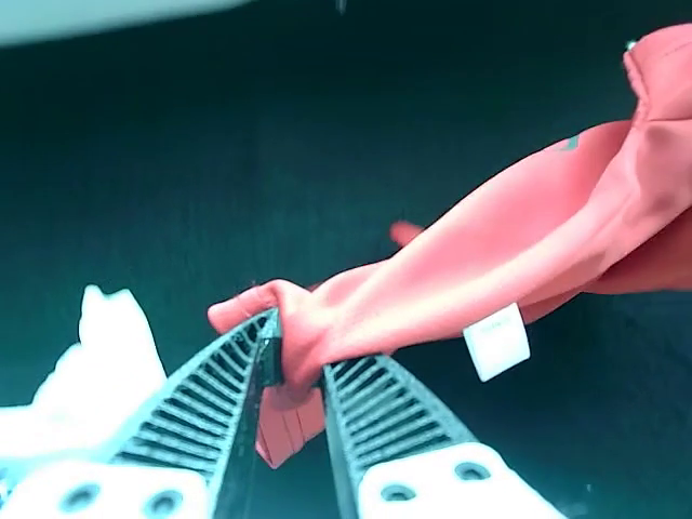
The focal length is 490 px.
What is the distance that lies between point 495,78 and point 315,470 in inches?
12.65

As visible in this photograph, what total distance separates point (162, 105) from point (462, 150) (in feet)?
0.87

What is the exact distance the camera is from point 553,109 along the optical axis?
1.231 ft

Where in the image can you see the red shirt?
(508, 261)

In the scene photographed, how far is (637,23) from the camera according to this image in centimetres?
39.2

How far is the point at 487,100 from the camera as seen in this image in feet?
1.27

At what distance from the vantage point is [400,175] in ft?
1.24

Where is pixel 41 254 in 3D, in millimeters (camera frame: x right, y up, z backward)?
(-240, -2, -407)

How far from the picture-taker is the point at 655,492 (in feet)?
0.91

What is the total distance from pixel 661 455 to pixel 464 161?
226 millimetres

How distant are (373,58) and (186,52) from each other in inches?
6.87

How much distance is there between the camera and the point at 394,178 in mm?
378

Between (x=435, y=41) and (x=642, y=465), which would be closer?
(x=642, y=465)

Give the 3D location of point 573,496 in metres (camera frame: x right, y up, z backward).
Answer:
(0.139, -0.141, -0.285)

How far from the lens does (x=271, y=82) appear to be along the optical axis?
42.9cm

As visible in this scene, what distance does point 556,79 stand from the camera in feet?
1.26

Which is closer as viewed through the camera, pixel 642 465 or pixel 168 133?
pixel 642 465
